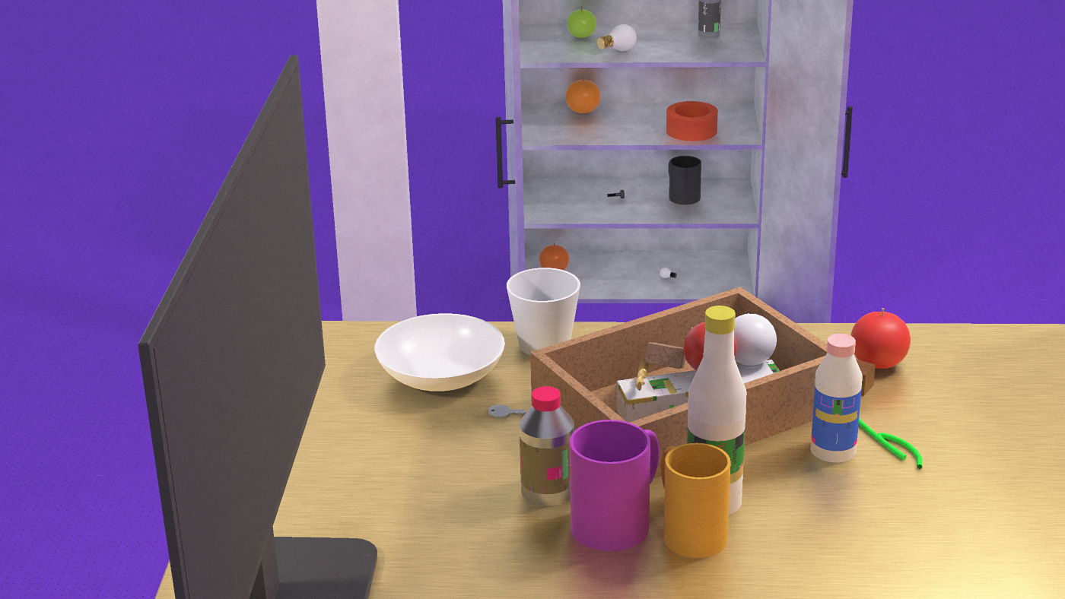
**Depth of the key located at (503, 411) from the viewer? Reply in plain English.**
From where the picture was taken, the key located at (503, 411) is about 2.02 metres away.

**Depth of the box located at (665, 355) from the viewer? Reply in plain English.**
From where the picture was taken, the box located at (665, 355) is about 2.00 metres away.

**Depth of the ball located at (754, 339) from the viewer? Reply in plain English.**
From where the picture was taken, the ball located at (754, 339) is about 1.99 metres away.

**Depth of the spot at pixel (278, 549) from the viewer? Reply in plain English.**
From where the picture was taken, the spot at pixel (278, 549) is about 1.78 metres away.

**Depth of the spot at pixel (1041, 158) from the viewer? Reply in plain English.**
From where the picture was taken, the spot at pixel (1041, 158) is about 4.53 metres away.

